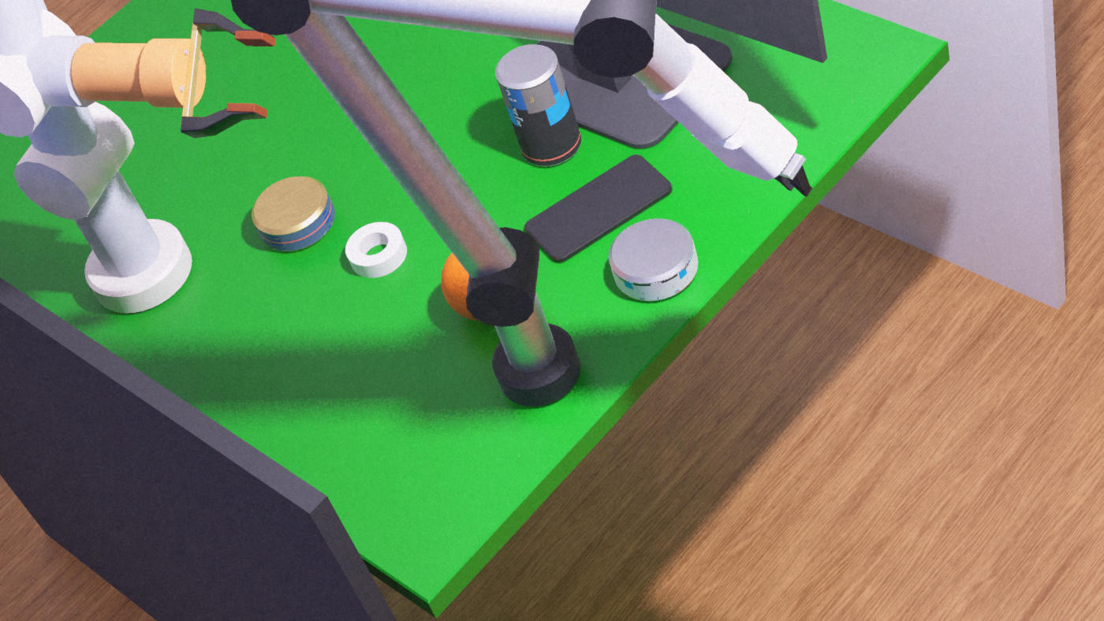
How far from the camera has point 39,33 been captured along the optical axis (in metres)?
1.74

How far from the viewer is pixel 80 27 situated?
11.211 feet

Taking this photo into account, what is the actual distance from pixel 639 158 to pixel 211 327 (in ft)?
1.58

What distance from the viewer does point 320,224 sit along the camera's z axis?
79.14 inches

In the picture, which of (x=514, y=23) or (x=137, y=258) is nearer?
(x=514, y=23)

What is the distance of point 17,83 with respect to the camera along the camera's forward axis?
1.71 m

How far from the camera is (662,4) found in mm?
1925

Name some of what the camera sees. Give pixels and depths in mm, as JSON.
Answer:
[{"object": "phone", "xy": [598, 208], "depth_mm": 1947}, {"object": "can", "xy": [653, 259], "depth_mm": 1847}]

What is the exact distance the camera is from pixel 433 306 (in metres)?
1.92

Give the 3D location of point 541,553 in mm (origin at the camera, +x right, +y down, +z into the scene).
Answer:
(-14, 314, 2441)

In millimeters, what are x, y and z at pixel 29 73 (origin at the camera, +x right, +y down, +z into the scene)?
(-475, -216, 1723)

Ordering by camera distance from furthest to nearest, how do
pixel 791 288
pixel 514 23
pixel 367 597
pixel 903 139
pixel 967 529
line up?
pixel 791 288
pixel 903 139
pixel 967 529
pixel 367 597
pixel 514 23

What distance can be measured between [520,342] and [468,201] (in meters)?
0.18

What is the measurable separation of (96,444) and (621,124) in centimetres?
63.9

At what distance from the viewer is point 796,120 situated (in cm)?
197.5

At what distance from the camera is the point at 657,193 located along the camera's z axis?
194.2cm

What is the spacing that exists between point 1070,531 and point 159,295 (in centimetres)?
111.4

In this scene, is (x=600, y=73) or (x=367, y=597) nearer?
(x=600, y=73)
